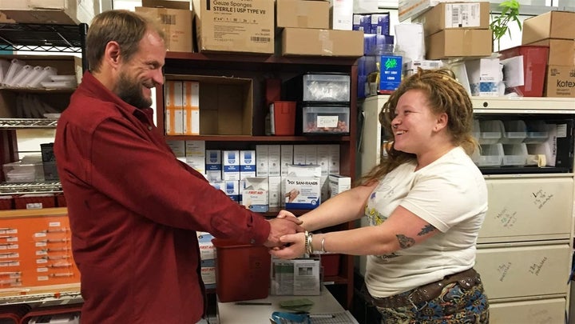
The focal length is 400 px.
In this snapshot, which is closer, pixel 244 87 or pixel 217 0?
pixel 217 0

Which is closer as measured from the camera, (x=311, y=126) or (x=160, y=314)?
(x=160, y=314)

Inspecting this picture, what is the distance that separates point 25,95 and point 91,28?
1.01 m

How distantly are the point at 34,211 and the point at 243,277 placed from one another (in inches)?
40.0

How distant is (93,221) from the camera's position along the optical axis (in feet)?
4.05

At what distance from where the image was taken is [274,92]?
2.31 metres

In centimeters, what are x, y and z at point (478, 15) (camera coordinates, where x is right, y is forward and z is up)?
(105, 217, 80)

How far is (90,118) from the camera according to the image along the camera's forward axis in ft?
3.81

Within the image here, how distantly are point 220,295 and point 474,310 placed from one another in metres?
1.17

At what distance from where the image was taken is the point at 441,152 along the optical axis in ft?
4.99

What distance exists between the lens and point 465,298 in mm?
1449

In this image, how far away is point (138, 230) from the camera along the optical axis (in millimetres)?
1254

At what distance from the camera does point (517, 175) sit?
2.21 metres

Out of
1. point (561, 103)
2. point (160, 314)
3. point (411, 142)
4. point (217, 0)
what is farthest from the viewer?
point (561, 103)

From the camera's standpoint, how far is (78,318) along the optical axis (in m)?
1.96

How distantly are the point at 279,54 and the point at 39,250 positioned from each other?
4.85ft

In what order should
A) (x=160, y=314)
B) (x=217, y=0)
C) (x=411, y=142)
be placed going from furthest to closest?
(x=217, y=0) → (x=411, y=142) → (x=160, y=314)

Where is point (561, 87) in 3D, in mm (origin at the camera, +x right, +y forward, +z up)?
(1559, 2268, 423)

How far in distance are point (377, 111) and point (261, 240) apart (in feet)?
3.23

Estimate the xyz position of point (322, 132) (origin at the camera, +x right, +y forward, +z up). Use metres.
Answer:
(0.18, 2.09, 0.16)

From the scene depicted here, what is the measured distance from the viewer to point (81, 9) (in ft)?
5.94

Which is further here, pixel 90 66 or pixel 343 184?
pixel 343 184

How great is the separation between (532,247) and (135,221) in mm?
2138
